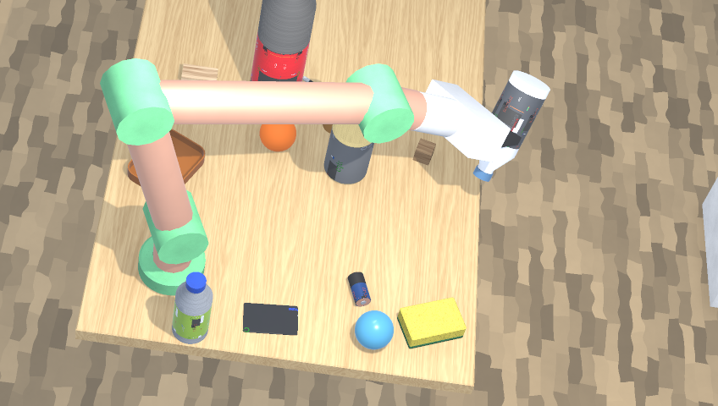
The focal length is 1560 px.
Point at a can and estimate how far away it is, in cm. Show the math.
Pixel: (347, 154)
Opposite edges: (327, 149), (369, 158)
Size in pixels = sqrt((369 - 327)^2 + (158 - 149)^2) = 43 px
Actual size ≈ 7.1 cm
Distance = focal length * actual size / size in pixels = 1560 * 7.1 / 43 = 257.6 cm
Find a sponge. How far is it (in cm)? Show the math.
Pixel: (431, 322)
Opposite edges: (401, 329), (461, 316)
Size in pixels = sqrt((461 - 401)^2 + (329 - 316)^2) = 61 px
Actual size ≈ 9.9 cm
Distance = focal length * actual size / size in pixels = 1560 * 9.9 / 61 = 253.2 cm
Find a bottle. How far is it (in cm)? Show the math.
Pixel: (192, 309)
Opposite edges: (174, 305), (210, 310)
Size in pixels = sqrt((210 - 174)^2 + (310 - 305)^2) = 36 px
Actual size ≈ 5.3 cm
Distance = focal length * actual size / size in pixels = 1560 * 5.3 / 36 = 229.7 cm
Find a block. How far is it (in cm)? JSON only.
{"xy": [424, 151], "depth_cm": 264.7}
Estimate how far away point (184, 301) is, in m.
2.310
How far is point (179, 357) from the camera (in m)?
3.194
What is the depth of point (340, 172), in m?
2.587
